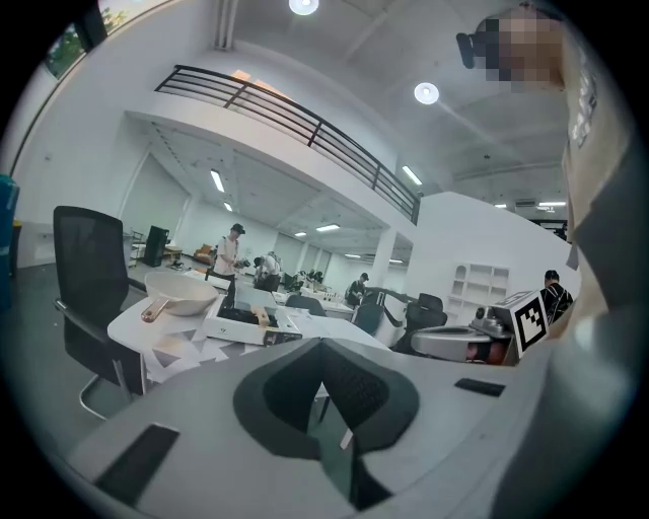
From the viewpoint of this photo, the spot at (370, 123) is two hundred seventy-seven centimetres away.
The z-distance from the camera to the spot at (332, 157) is two hundred fifty-seven centimetres.
The depth of the spot at (305, 262) exceeds that of the spot at (243, 166) by two hundred ninety-five centimetres.
Taking depth into account, the spot at (309, 315) and the spot at (305, 262) are four hundred seventy-three centimetres apart.
Between the spot at (428, 316) and the spot at (445, 168), the one that lies farther from the camera is the spot at (445, 168).
